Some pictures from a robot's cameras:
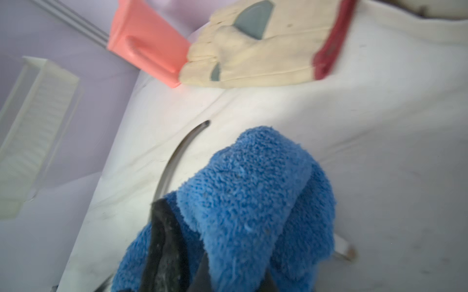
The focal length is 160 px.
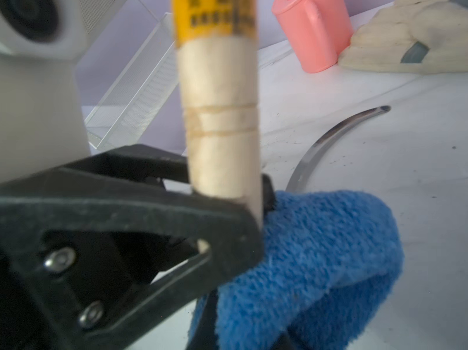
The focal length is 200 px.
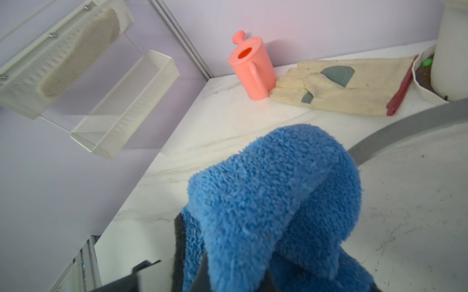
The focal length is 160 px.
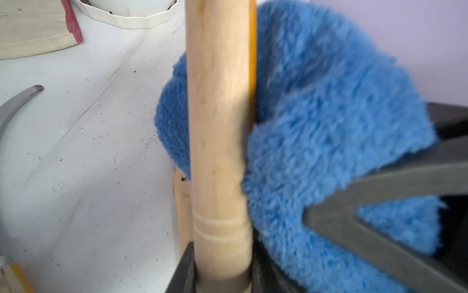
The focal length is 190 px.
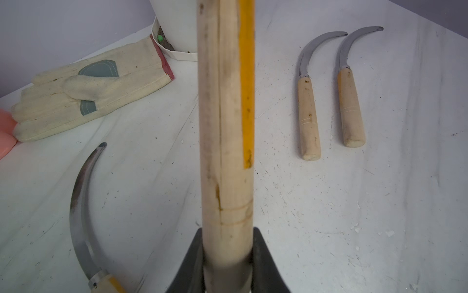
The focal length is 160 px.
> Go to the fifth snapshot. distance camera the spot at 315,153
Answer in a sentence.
The spot at 315,153 is at a depth of 8.3 in.
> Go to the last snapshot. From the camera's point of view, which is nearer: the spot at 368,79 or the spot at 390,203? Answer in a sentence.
The spot at 368,79 and the spot at 390,203 differ in depth, and the closer of them is the spot at 390,203.
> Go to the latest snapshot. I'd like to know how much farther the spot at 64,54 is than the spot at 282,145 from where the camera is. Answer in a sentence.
From the viewpoint, the spot at 64,54 is farther than the spot at 282,145 by approximately 3.6 in.
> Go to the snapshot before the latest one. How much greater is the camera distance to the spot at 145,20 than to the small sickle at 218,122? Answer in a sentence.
The depth gap between the small sickle at 218,122 and the farther spot at 145,20 is 8.4 in.
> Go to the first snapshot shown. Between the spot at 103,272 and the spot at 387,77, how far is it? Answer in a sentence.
The Euclidean distance from the spot at 387,77 to the spot at 103,272 measures 18.8 in.
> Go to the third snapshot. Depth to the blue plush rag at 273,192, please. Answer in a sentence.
The blue plush rag at 273,192 sits 2.5 in from the camera.
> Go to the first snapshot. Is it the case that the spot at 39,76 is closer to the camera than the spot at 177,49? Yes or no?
no
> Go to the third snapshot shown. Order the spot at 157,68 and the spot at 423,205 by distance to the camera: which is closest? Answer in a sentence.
In the comparison between the spot at 157,68 and the spot at 423,205, the closer to the camera is the spot at 423,205.
